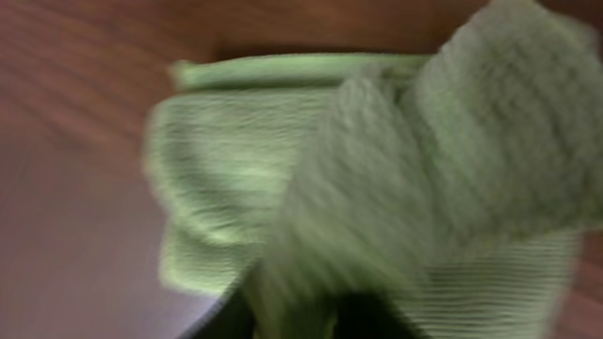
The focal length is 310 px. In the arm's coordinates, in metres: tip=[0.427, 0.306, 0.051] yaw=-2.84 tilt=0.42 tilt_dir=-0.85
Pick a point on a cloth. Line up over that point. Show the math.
Cloth: at (400, 183)
Going straight down, the gripper lands at: (298, 280)
Error right in the picture: about 0.030 m
Error up in the picture: about 0.030 m
Picture right, in the arm's axes = (cos(yaw), sin(yaw)) = (cos(-2.84), sin(-2.84)) = (-0.955, -0.297)
Picture up, in the arm's axes = (-sin(yaw), cos(yaw)) = (0.297, -0.955)
Move = error right * picture right + error up * picture up = 0.030 * (-0.955, -0.297) + 0.030 * (0.297, -0.955) = (-0.020, -0.038) m
New position = tip + move = (0.427, 0.306) + (-0.020, -0.038) = (0.407, 0.268) m
Length of the move = sqrt((-0.020)^2 + (-0.038)^2) = 0.043 m
Lined up before moving (within 0.02 m)? 0.043 >= 0.02, so no
